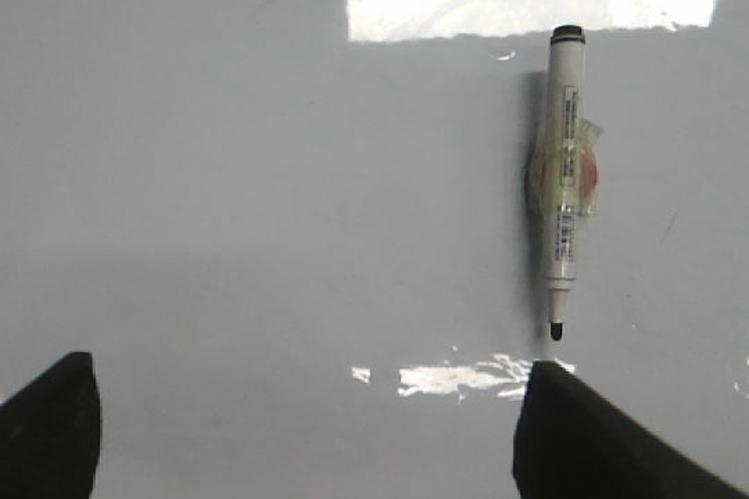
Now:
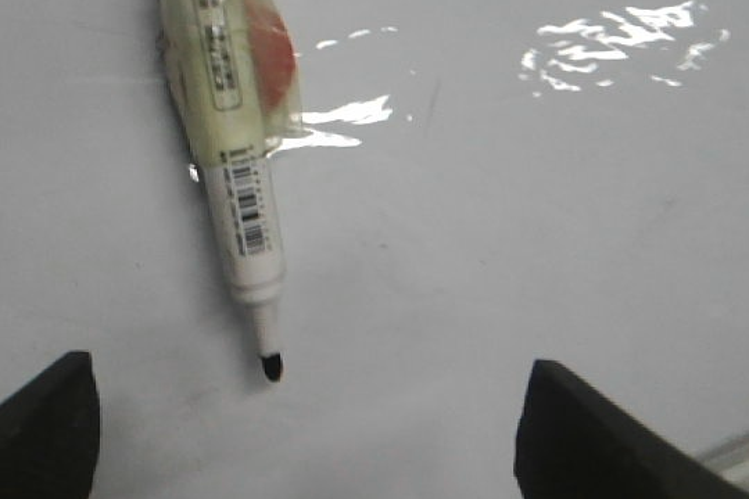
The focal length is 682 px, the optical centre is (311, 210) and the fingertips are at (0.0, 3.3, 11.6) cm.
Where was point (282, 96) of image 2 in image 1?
[589, 193]
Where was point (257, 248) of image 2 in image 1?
[566, 258]
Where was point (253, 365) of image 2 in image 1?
[541, 334]
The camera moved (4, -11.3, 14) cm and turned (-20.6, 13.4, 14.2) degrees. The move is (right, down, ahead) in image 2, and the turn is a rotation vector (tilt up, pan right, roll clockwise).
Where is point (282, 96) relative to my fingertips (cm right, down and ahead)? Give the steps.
Same point in image 1: (589, 193)
Lens distortion: small
Without the rotation = (589, 193) rotated by (20.6, -13.4, -14.2) degrees = (389, -107)
Parallax in y = -107 - 96 = -203 px
Pixels from centre = -107 - 210 = -317 px
Depth = (focal length * move down - pixels from centre * move ahead) / parallax = (682 * (-11.3) - (-317) * 14) / (-203) = (-7706.6 - (-4438)) / (-203) = -3268.6 / (-203) = 16.1 cm
Right of the camera = (x - centre x) * depth / focal length = (282 - 311) * 16.1 / 682 = -0.7 cm
Down from the camera = (y - centre y) * depth / focal length = (96 - 210) * 16.1 / 682 = -2.7 cm
From the fingertips = (right, down, depth) - fingertips = (-0.7, -2.7, 16.1) - (0.0, 3.3, 11.6) = (-0.7, -6.0, 4.5) cm
Between the fingers? no
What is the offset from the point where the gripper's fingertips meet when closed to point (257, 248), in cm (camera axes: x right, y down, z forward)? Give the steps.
Same point in image 1: (566, 258)
Lens distortion: small
Without the rotation = (566, 258) rotated by (20.6, -13.4, -14.2) degrees = (378, -33)
Parallax in y = -33 - 248 = -281 px
Pixels from centre = -33 - 210 = -243 px
Depth = (focal length * move down - pixels from centre * move ahead) / parallax = (682 * (-11.3) - (-243) * 14) / (-281) = (-7706.6 - (-3402)) / (-281) = -4304.6 / (-281) = 15.3 cm
Right of the camera = (x - centre x) * depth / focal length = (257 - 311) * 15.3 / 682 = -1.2 cm
Down from the camera = (y - centre y) * depth / focal length = (248 - 210) * 15.3 / 682 = 0.9 cm
From the fingertips = (right, down, depth) - fingertips = (-1.2, 0.9, 15.3) - (0.0, 3.3, 11.6) = (-1.2, -2.4, 3.7) cm
Between the fingers? no
